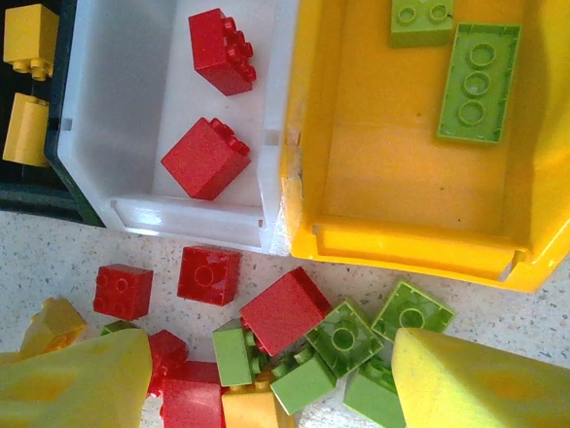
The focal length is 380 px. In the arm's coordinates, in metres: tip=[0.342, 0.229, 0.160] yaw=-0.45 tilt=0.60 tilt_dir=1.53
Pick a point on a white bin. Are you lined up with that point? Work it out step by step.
White bin: at (134, 96)
Going straight down, the gripper lands at: (334, 283)
Error right in the image ≈ -0.116 m
Error up in the image ≈ 0.117 m
Image right, in the arm's axes = (cos(yaw), sin(yaw)) = (cos(-0.45), sin(-0.45)) = (0.900, -0.435)
Image up, in the arm's axes = (-sin(yaw), cos(yaw)) = (0.435, 0.900)
Move = error right · image right + error up · image up = -0.116 · (0.900, -0.435) + 0.117 · (0.435, 0.900) = (-0.054, 0.156) m
Goal = tip + move = (0.342, 0.229) + (-0.054, 0.156) = (0.288, 0.385) m
Distance to move = √((-0.054)² + 0.156²) = 0.165 m
Lined up (within 0.02 m)? 0.165 ≥ 0.02, so no
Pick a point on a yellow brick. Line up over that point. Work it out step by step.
Yellow brick: at (31, 25)
Going straight down, the gripper lands at: (334, 283)
Error right in the image ≈ -0.201 m
Error up in the image ≈ 0.179 m
Image right, in the arm's axes = (cos(yaw), sin(yaw)) = (cos(-0.45), sin(-0.45)) = (0.900, -0.435)
Image up, in the arm's axes = (-sin(yaw), cos(yaw)) = (0.435, 0.900)
Move = error right · image right + error up · image up = -0.201 · (0.900, -0.435) + 0.179 · (0.435, 0.900) = (-0.103, 0.249) m
Goal = tip + move = (0.342, 0.229) + (-0.103, 0.249) = (0.239, 0.478) m
Distance to move = √((-0.103)² + 0.249²) = 0.269 m
Lined up before moving (within 0.02 m)? 0.269 ≥ 0.02, so no
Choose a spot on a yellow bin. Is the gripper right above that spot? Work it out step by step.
Yellow bin: at (381, 194)
Going straight down, the gripper lands at: (334, 283)
Error right in the image ≈ 0.030 m
Error up in the image ≈ 0.053 m
Image right, in the arm's axes = (cos(yaw), sin(yaw)) = (cos(-0.45), sin(-0.45)) = (0.900, -0.435)
Image up, in the arm's axes = (-sin(yaw), cos(yaw)) = (0.435, 0.900)
Move = error right · image right + error up · image up = 0.030 · (0.900, -0.435) + 0.053 · (0.435, 0.900) = (0.050, 0.035) m
Goal = tip + move = (0.342, 0.229) + (0.050, 0.035) = (0.392, 0.264) m
Distance to move = √(0.050² + 0.035²) = 0.061 m
Lined up (within 0.02 m)? 0.061 ≥ 0.02, so no
